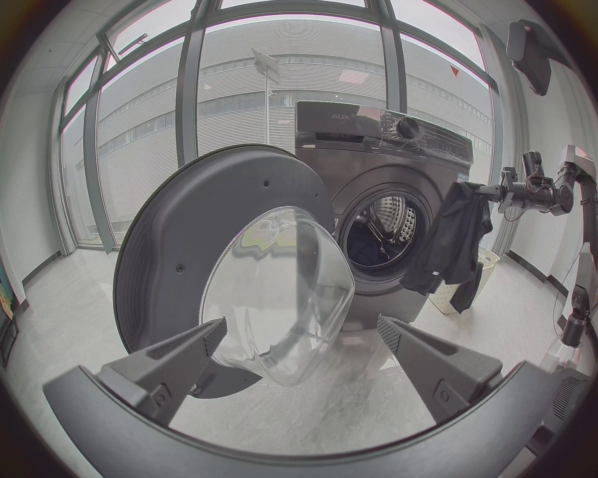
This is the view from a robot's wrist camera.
The distance from the camera to point (408, 247) comes out to 21.8 in.
From the lens, point (257, 250) is about 8.0 in away.
The actual distance between point (408, 247) and point (178, 185) is close to 27.2 in.
The distance from the camera to point (178, 185) comes out to 4.5 in.
The segment joining point (404, 182) and point (257, 250) has a length of 17.5 in.
The estimated distance from point (163, 284) to point (168, 230) is 1.9 in.
Of the two, point (412, 164) and point (168, 230), the one nearest the camera is point (168, 230).
